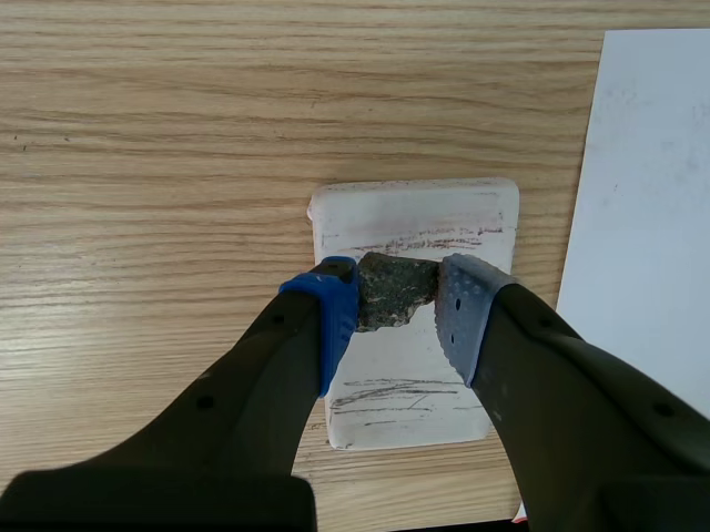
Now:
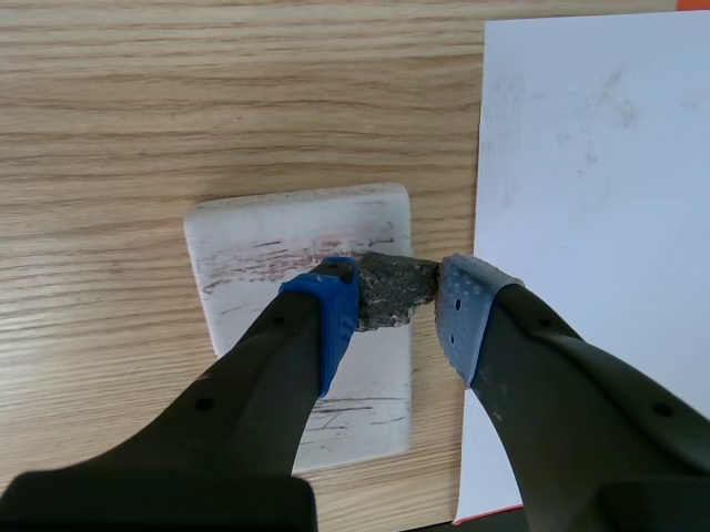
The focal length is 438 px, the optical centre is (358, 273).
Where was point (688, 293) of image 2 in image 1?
out of view
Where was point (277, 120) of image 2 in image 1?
[404, 113]
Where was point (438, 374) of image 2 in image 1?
hidden
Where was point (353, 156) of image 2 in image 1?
[467, 151]
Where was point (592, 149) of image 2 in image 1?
[695, 156]
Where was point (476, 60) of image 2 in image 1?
[591, 67]
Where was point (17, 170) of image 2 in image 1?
[172, 146]
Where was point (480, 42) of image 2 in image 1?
[598, 50]
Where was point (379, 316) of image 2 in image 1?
moved
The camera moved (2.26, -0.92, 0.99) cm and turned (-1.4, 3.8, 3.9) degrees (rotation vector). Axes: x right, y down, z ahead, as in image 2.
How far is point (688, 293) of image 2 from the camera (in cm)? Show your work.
In image 1: out of view, so can't triangulate
Depth: about 16.4 cm
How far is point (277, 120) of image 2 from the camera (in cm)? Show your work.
In image 1: (404, 113)
Lens distortion: small
With the camera's turn undone = (404, 113) rotated by (1.4, -3.8, -3.9) degrees = (364, 100)
Disparity in x = 364 - 277 = 87 px
Pixels from centre = 364 - 358 = 6 px
Depth = (focal length * move right - pixels from centre * move ahead) / disparity = (438 * 2.26 - 6 * 0.99) / 87 = (989.88 - 5.94) / 87 = 983.94 / 87 = 11.3 cm
